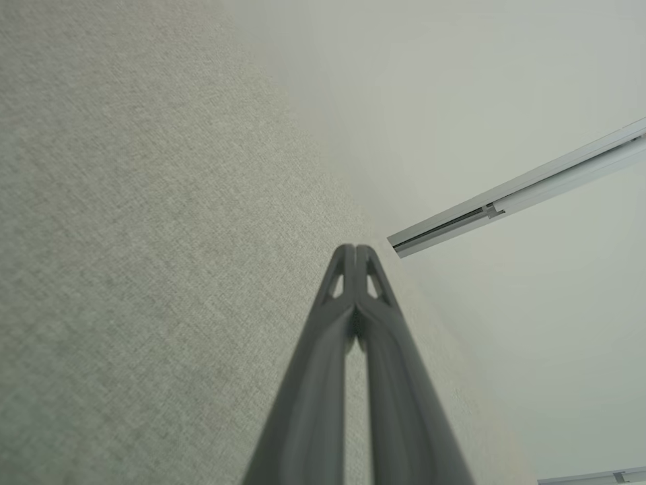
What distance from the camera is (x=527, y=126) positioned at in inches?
22.43

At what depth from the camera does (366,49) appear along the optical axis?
1.928ft

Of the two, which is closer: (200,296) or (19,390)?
(19,390)

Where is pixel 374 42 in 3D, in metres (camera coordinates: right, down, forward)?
(0.092, -0.363, 0.578)

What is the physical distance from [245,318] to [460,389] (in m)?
0.327

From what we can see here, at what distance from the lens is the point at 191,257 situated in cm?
18.3

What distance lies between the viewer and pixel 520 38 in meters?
0.504

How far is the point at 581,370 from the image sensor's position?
2.607ft

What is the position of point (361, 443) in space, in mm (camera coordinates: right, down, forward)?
(26, 134, 220)

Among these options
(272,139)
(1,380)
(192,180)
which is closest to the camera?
(1,380)

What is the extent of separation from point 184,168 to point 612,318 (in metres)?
0.942

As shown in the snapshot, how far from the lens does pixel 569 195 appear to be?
1.994 ft

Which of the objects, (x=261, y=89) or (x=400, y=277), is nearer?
(x=261, y=89)

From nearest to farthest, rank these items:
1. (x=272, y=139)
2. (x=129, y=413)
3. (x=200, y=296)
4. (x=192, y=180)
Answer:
(x=129, y=413)
(x=200, y=296)
(x=192, y=180)
(x=272, y=139)

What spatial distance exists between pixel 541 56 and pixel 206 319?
0.652 metres

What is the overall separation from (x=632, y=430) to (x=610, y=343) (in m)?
0.366

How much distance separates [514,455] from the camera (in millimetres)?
459

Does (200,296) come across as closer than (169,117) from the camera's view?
Yes

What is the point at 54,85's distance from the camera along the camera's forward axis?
0.165 meters

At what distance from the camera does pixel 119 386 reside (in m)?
0.137

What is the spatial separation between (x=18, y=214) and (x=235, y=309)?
100mm

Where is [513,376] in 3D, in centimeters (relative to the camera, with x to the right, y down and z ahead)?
(53.1, 37.7, 86.9)

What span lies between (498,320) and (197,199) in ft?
2.715
